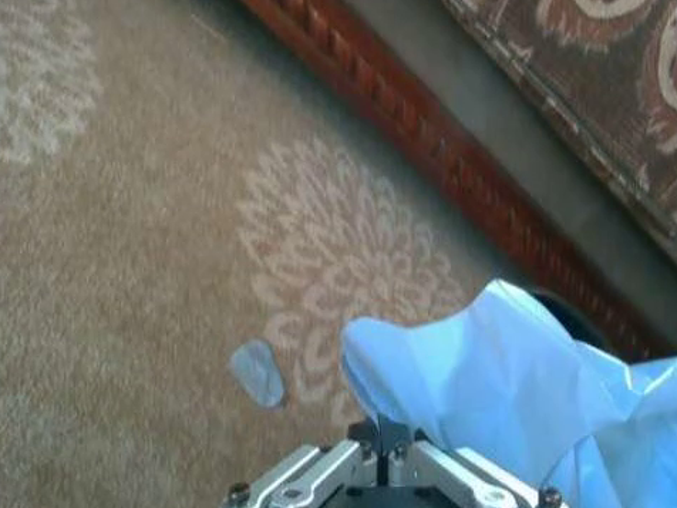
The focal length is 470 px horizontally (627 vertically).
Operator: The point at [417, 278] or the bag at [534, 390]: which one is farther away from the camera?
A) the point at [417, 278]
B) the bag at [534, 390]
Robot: A
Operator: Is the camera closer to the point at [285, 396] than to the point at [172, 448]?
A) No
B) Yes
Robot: A
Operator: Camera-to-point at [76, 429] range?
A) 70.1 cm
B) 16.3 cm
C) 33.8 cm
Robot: C
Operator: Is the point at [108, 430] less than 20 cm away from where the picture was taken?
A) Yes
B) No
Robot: B
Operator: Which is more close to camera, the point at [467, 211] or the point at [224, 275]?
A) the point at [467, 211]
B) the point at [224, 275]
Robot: B
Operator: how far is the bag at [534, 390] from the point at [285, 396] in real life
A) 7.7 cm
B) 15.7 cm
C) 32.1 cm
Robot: C
